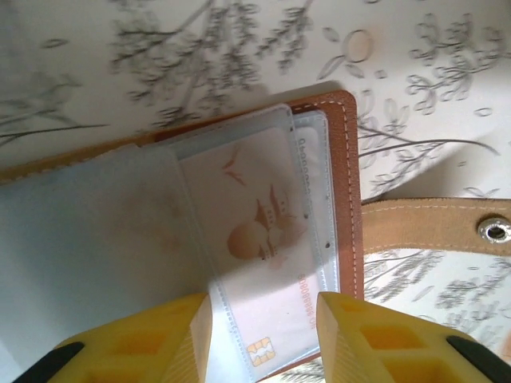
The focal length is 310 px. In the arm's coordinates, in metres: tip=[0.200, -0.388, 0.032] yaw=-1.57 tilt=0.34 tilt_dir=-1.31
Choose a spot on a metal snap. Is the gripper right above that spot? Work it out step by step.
Metal snap: at (497, 230)
Going straight down, the gripper lands at: (257, 291)
Offset right in the image ≈ 0.084 m
Offset up in the image ≈ 0.014 m
Image right, in the arm's axes = (cos(yaw), sin(yaw)) = (cos(-1.57), sin(-1.57)) = (0.001, -1.000)
Image up, in the arm's axes = (-sin(yaw), cos(yaw)) = (1.000, 0.001)
Move = offset right · image right + offset up · image up = 0.084 · (0.001, -1.000) + 0.014 · (1.000, 0.001) = (0.014, -0.084) m
Target = tip + move = (0.200, -0.388) + (0.014, -0.084) = (0.214, -0.472) m
Length of the move = √(0.014² + (-0.084)²) = 0.085 m
Lined up (within 0.02 m)? 0.085 ≥ 0.02, so no
